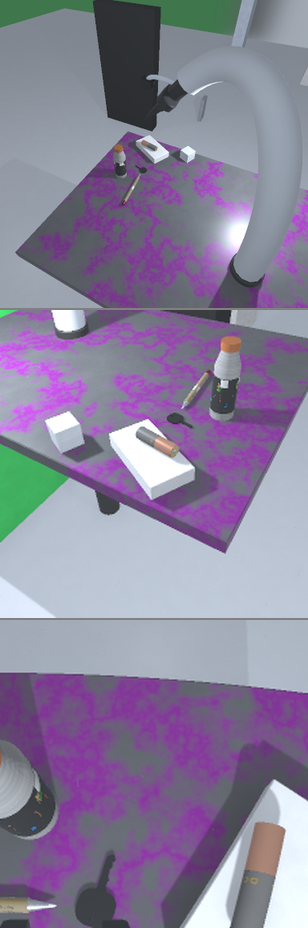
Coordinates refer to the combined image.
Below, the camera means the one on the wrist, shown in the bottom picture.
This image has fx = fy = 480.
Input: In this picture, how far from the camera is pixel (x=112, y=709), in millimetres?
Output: 366
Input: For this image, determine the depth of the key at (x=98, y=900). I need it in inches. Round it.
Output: 13
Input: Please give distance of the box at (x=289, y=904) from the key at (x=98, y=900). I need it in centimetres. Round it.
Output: 13
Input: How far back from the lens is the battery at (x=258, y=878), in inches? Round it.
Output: 11
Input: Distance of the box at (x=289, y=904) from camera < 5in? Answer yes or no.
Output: No.
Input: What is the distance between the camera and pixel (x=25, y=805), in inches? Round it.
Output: 10
